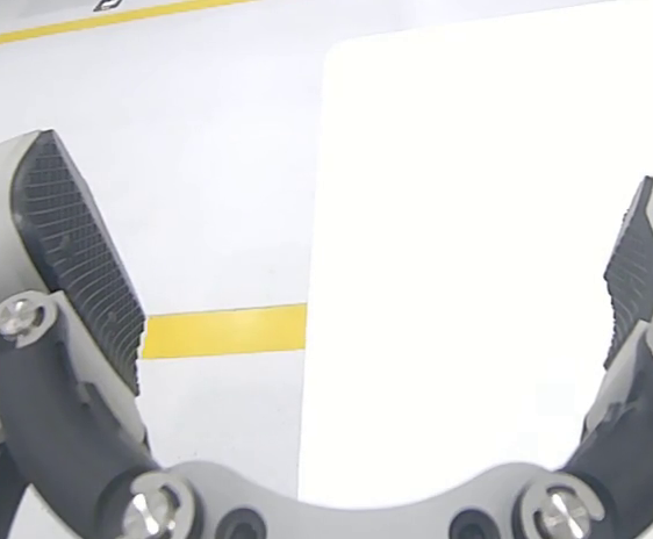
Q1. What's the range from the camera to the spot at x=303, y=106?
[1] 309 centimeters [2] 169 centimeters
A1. [2]

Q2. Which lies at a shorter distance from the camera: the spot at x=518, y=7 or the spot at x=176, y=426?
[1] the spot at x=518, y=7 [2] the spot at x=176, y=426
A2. [2]

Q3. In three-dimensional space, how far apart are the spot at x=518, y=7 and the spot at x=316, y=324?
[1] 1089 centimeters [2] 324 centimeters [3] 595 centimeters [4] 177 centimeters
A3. [4]

